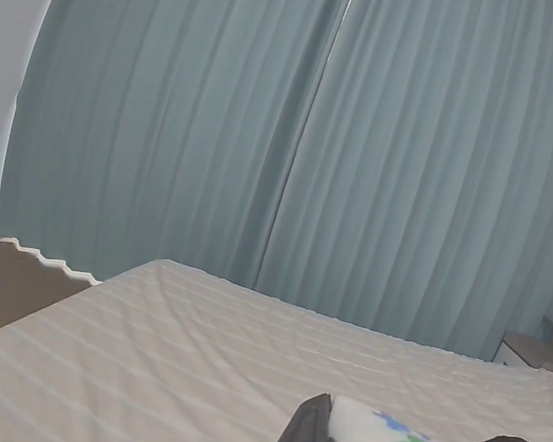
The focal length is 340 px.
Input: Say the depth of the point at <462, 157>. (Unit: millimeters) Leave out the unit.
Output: 1360
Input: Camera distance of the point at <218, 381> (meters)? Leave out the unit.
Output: 0.692
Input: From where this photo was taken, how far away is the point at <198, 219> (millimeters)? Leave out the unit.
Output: 1597
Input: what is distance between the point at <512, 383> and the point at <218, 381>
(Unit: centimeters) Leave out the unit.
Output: 102.1
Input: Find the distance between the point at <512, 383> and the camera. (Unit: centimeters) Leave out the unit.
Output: 95.4
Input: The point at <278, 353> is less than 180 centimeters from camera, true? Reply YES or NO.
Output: YES.
